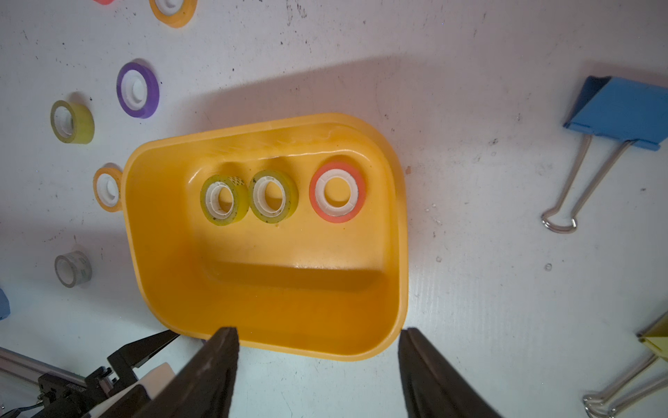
Q: Along the line the hand is pointing, how far ahead of the fingertips does the purple tape roll located at (137, 90) lie? Answer in inches. Answer in JSON.
A: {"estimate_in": 9.1}
Q: teleop check: sideways distance from claw to the purple tape roll located at (137, 90)? Answer in inches. Answer in JSON. Positive means left.
A: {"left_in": 8.5}
